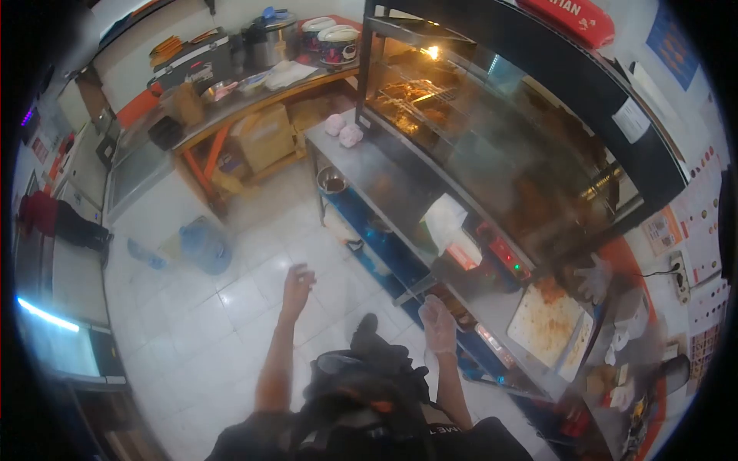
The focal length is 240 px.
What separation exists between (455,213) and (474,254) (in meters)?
0.145

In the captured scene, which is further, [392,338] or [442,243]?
[392,338]

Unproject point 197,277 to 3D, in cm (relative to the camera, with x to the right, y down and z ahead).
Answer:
(-114.4, 34.1, 118.3)

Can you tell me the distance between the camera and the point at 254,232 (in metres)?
1.468

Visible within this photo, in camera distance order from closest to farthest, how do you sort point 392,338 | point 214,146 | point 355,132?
point 355,132
point 214,146
point 392,338

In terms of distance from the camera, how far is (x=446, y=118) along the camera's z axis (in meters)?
0.718

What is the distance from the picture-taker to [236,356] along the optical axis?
1231 mm

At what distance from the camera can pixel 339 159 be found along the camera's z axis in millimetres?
954

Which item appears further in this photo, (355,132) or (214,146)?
(214,146)

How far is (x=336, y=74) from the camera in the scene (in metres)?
1.207

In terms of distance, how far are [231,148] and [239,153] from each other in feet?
0.235

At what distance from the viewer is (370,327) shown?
1.288 metres

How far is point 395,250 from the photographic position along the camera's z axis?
112.7 cm

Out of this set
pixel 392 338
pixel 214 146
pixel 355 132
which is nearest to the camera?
pixel 355 132

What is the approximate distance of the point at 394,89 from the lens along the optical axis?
77.3cm

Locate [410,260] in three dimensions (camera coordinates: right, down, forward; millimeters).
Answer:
(167, 167, 1105)

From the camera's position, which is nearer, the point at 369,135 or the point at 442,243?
the point at 442,243

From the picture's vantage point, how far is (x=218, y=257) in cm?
126.7

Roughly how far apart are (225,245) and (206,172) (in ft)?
1.626

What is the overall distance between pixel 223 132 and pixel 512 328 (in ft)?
5.392

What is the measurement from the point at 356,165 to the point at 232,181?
0.969m

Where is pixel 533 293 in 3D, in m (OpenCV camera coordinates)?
(0.555, 0.243, 0.669)

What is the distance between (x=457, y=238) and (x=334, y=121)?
63.6 centimetres
